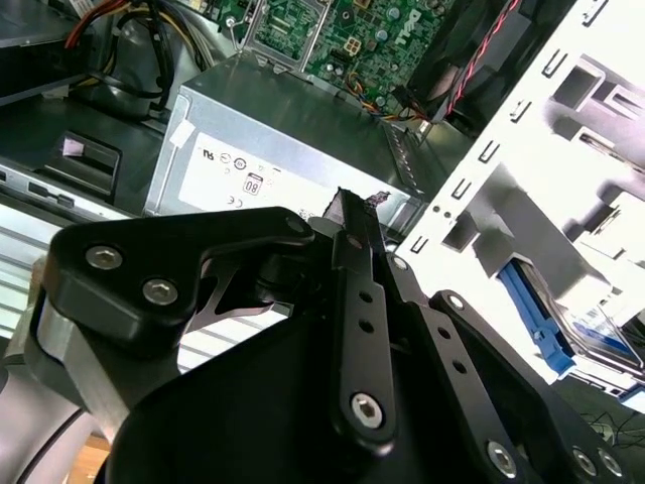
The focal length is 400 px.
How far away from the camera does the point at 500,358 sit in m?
0.098

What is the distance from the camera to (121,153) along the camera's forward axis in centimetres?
21.6

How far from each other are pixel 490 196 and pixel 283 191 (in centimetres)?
24.5

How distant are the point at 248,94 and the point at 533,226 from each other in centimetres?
25.7

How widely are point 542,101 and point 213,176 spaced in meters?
0.165

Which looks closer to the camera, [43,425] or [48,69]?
[48,69]

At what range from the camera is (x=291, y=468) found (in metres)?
0.058

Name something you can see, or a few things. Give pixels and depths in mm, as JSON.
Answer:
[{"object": "disk", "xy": [589, 338], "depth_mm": 307}]

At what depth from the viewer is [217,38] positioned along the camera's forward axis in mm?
314

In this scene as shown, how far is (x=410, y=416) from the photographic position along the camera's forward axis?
0.245ft

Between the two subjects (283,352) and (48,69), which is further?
(48,69)

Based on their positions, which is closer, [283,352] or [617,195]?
[283,352]

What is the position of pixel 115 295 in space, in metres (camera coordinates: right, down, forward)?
(-0.035, 0.010, 0.067)

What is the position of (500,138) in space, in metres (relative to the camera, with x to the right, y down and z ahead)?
(0.083, -0.047, 0.185)

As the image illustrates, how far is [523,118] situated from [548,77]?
0.74 inches

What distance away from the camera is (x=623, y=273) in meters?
0.431

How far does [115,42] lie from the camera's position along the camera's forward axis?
0.992 ft

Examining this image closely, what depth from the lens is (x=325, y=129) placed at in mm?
244
